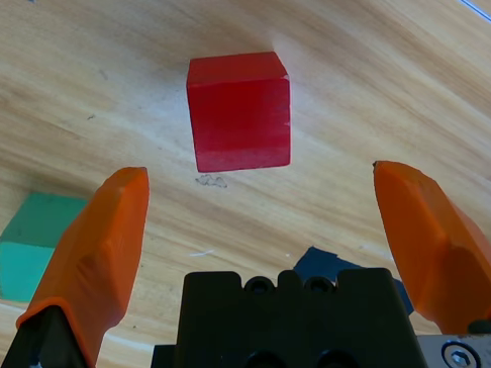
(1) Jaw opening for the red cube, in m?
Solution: 0.040 meters
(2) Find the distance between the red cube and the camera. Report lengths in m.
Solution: 0.158 meters
